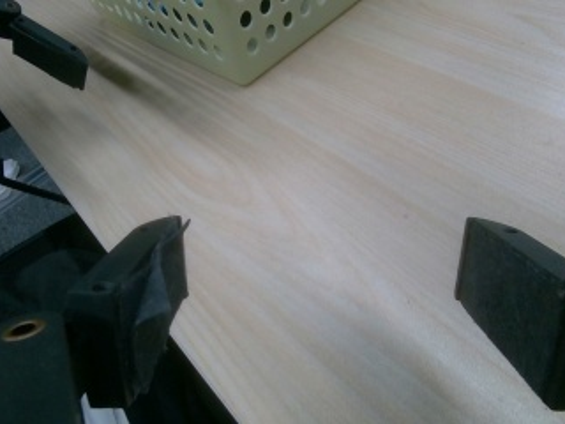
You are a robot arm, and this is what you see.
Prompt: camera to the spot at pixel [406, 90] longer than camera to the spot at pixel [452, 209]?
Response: Yes.

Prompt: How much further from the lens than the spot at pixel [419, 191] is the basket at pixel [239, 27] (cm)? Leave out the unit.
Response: 3.6

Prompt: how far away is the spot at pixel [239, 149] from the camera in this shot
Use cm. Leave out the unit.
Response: 20.6

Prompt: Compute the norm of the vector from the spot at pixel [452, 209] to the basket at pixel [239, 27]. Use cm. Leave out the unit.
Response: 14.3

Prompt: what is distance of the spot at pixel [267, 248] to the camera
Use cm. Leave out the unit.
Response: 16.8

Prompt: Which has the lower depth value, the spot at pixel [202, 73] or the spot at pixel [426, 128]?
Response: spot at pixel [426, 128]

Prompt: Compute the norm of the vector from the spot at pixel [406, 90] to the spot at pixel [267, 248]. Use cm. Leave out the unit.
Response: 11.7

